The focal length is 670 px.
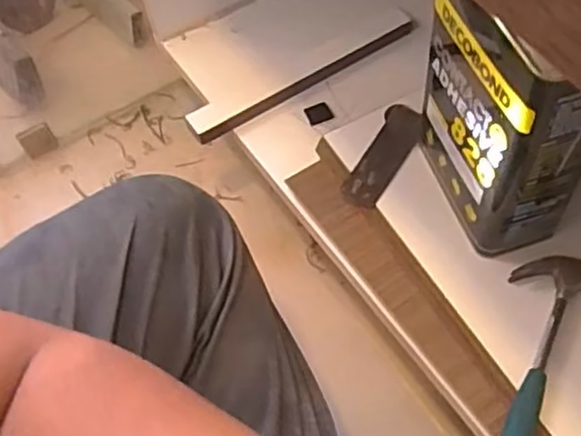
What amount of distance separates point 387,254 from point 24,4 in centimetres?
81.2

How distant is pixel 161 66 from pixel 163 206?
61.6cm

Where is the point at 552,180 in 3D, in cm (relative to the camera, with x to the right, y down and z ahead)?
(22.1, -3.2, 55.1)

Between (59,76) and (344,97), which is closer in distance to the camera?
(344,97)

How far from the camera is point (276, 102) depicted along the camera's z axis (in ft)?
2.726

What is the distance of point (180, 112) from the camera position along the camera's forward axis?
1037 millimetres

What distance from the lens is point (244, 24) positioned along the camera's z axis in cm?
93.4

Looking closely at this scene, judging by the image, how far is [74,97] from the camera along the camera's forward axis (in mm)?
1102

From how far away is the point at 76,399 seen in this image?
0.239 metres

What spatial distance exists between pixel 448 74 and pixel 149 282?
12.23 inches

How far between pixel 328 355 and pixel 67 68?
26.12 inches

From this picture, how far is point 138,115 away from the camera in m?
1.039

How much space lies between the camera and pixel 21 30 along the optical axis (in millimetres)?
1160

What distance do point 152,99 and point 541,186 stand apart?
0.669m

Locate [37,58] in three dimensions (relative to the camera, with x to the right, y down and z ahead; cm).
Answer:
(-41.6, -26.3, 115.1)

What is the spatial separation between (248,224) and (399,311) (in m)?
0.335

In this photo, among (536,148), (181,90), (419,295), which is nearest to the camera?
(536,148)

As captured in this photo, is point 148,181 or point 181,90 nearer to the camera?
point 148,181

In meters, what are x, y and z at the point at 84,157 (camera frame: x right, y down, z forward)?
(-0.300, -0.088, 1.008)

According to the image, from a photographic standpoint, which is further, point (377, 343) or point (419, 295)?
point (377, 343)

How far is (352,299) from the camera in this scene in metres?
0.842

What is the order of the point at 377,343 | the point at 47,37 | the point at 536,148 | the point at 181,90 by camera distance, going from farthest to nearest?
the point at 47,37
the point at 181,90
the point at 377,343
the point at 536,148

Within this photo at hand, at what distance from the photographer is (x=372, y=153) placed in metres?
0.731
